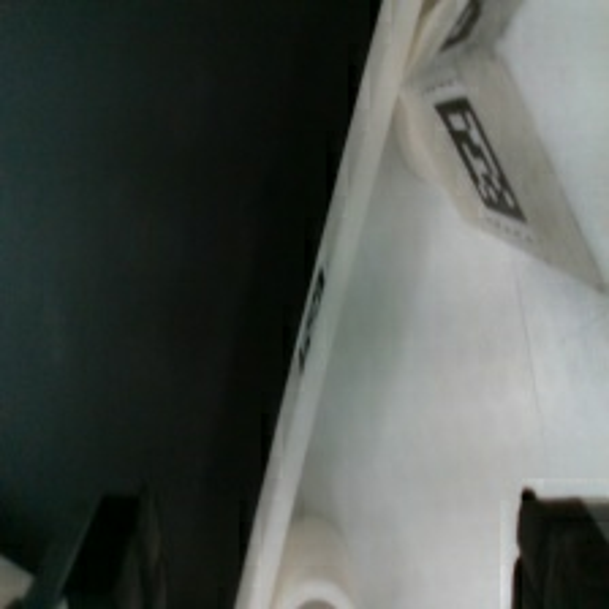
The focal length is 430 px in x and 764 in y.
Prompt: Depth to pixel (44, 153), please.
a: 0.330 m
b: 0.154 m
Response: b: 0.154 m

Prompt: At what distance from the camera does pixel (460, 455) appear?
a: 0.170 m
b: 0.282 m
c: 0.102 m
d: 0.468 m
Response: a: 0.170 m

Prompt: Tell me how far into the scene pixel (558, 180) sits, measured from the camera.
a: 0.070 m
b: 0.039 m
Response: a: 0.070 m

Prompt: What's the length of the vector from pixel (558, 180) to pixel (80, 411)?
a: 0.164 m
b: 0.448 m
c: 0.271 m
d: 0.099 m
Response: a: 0.164 m

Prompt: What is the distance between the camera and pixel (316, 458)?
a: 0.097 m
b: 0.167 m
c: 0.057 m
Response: b: 0.167 m

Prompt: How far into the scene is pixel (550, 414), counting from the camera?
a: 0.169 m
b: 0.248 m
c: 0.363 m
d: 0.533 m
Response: a: 0.169 m

